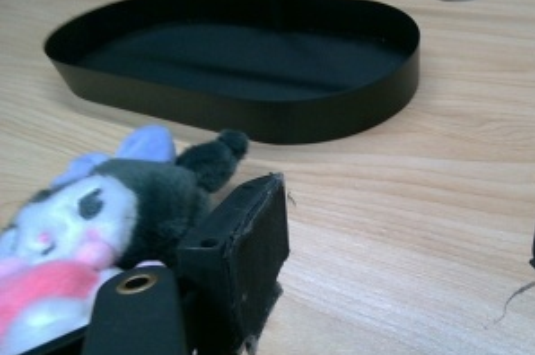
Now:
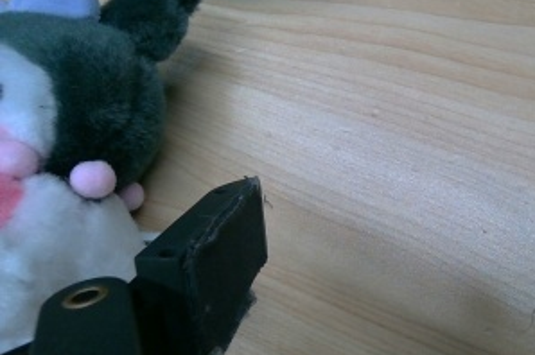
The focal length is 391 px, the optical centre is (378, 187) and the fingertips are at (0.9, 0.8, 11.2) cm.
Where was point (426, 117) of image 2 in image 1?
[426, 234]
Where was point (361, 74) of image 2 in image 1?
[371, 203]
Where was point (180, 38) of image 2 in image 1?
[229, 176]
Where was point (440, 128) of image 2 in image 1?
[439, 241]
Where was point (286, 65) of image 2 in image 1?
[309, 198]
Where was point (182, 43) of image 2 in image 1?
[230, 181]
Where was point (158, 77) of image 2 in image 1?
[210, 203]
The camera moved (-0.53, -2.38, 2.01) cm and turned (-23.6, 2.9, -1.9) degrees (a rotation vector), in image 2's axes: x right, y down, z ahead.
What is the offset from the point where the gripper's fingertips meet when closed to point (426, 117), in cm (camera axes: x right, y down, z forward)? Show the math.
Same point in image 1: (426, 234)
Lens distortion: small
With the camera's turn undone = (426, 234) rotated by (23.6, -2.9, 1.9) degrees = (408, 71)
Disparity in y = 71 - 117 = -46 px
Pixels from centre = 71 - 187 = -116 px
Depth = (focal length * move down - pixels from centre * move ahead) / disparity = (391 * (-2.38) - (-116) * 2.01) / (-46) = (-930.58 - (-233.16)) / (-46) = -697.42 / (-46) = 15.2 cm
Right of the camera = (x - centre x) * depth / focal length = (426 - 378) * 15.2 / 391 = 1.9 cm
Down from the camera = (y - centre y) * depth / focal length = (117 - 187) * 15.2 / 391 = -2.7 cm
From the fingertips = (right, down, depth) - fingertips = (1.9, -2.7, 15.2) - (0.9, 0.8, 11.2) = (1.0, -3.5, 4.0) cm
Between the fingers? no
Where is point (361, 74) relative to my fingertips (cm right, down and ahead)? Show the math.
Same point in image 1: (371, 203)
Lens distortion: small
With the camera's turn undone = (371, 203) rotated by (23.6, -2.9, 1.9) degrees = (352, 34)
Disparity in y = 34 - 74 = -40 px
Pixels from centre = 34 - 187 = -153 px
Depth = (focal length * move down - pixels from centre * move ahead) / disparity = (391 * (-2.38) - (-153) * 2.01) / (-40) = (-930.58 - (-307.53)) / (-40) = -623.05 / (-40) = 15.6 cm
Right of the camera = (x - centre x) * depth / focal length = (361 - 378) * 15.6 / 391 = -0.7 cm
Down from the camera = (y - centre y) * depth / focal length = (74 - 187) * 15.6 / 391 = -4.5 cm
From the fingertips = (right, down, depth) - fingertips = (-0.7, -4.5, 15.6) - (0.9, 0.8, 11.2) = (-1.6, -5.3, 4.4) cm
Between the fingers? no
